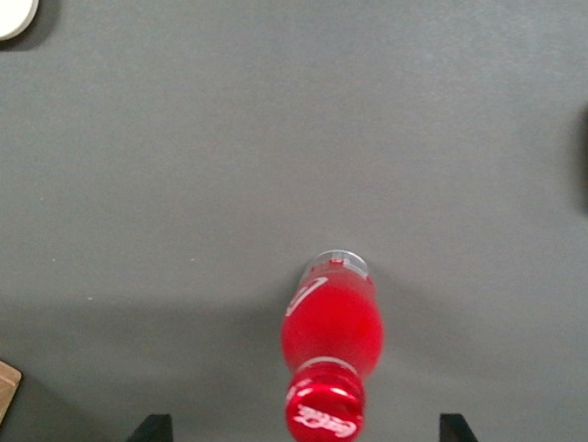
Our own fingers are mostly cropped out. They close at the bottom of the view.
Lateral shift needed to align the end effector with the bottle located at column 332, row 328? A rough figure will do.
11 mm right

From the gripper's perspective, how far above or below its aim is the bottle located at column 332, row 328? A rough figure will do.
21 mm up

